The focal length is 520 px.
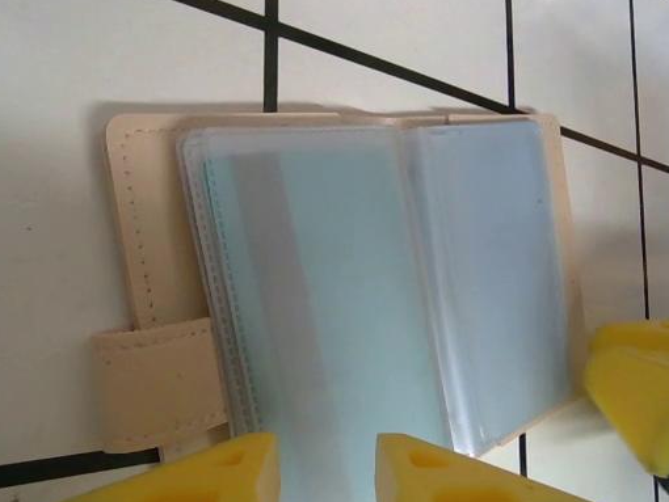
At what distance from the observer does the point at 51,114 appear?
0.098m

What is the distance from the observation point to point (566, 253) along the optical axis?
19.3cm

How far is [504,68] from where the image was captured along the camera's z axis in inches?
7.42

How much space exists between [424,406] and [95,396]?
83 millimetres

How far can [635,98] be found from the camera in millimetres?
252

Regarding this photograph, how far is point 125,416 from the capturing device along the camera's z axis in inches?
3.86

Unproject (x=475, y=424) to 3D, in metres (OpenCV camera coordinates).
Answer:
(0.042, 0.051, 0.153)

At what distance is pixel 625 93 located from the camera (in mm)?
245

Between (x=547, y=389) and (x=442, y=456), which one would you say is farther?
(x=547, y=389)

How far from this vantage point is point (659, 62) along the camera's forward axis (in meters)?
0.272

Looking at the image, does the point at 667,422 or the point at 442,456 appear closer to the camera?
the point at 442,456

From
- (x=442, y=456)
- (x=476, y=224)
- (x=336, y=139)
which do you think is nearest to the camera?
(x=442, y=456)

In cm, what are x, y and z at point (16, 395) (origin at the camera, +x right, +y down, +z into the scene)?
(-5.7, 2.6, 9.0)

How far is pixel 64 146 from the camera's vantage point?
3.89 inches

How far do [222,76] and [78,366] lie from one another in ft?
0.232

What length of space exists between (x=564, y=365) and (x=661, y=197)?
0.127 metres

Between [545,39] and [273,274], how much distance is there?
16.1 centimetres

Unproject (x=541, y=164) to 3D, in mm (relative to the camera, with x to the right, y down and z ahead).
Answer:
(72, -30, 184)

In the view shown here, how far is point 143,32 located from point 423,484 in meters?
0.103

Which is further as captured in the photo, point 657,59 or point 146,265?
point 657,59

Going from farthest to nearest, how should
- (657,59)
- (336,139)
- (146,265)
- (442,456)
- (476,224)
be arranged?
(657,59), (476,224), (336,139), (146,265), (442,456)

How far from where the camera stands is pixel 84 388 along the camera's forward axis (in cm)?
9.7

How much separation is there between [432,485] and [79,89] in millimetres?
96
